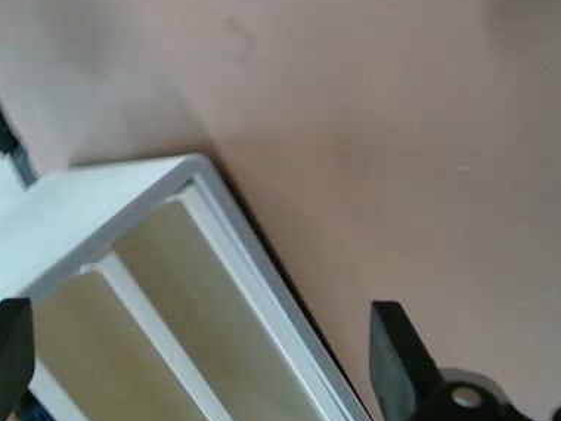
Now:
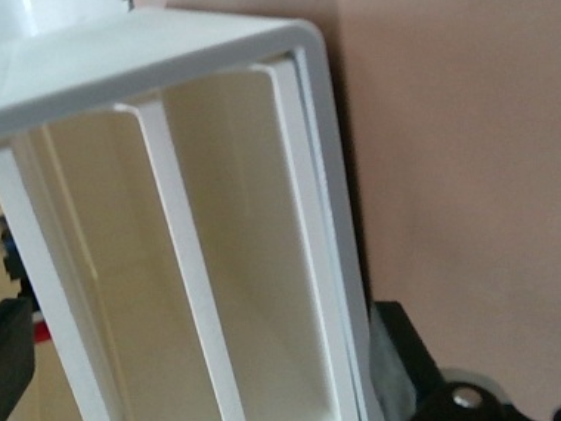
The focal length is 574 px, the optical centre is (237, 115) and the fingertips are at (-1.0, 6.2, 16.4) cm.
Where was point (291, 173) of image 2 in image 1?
[226, 266]
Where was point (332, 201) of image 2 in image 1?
[265, 275]
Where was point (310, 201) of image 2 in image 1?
[249, 281]
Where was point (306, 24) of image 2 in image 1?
[195, 156]
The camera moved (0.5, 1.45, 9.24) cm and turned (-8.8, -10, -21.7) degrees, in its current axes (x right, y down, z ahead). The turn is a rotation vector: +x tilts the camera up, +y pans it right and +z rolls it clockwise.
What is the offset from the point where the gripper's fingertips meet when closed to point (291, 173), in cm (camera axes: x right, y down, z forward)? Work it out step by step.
In image 1: (226, 266)
Lens distortion: small
Corrected for the turn = (226, 266) rotated by (8.8, 10, 21.7) degrees = (286, 181)
Disparity in y = 181 - 173 = 8 px, too small to triangulate
Depth ≈ 30.1 cm
Right of the camera = (x - centre x) × depth / focal length = (291 - 237) × 30.1 / 574 = 2.8 cm
Down from the camera = (y - centre y) × depth / focal length = (173 - 115) × 30.1 / 574 = 3.0 cm
From the fingertips = (right, down, depth) - fingertips = (2.8, 3.0, 30.1) - (-1.0, 6.2, 16.4) = (3.8, -3.2, 13.7) cm
Between the fingers? no
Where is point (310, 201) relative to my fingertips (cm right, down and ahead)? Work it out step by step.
In image 1: (249, 281)
Lens distortion: small
Corrected for the turn = (249, 281) rotated by (8.8, 10, 21.7) degrees = (301, 203)
Disparity in x = 301 - 310 = -9 px, too small to triangulate
Depth ≈ 29.9 cm
Right of the camera = (x - centre x) × depth / focal length = (310 - 237) × 29.9 / 574 = 3.8 cm
Down from the camera = (y - centre y) × depth / focal length = (201 - 115) × 29.9 / 574 = 4.5 cm
From the fingertips = (right, down, depth) - fingertips = (3.8, 4.5, 29.9) - (-1.0, 6.2, 16.4) = (4.8, -1.7, 13.5) cm
Between the fingers? no
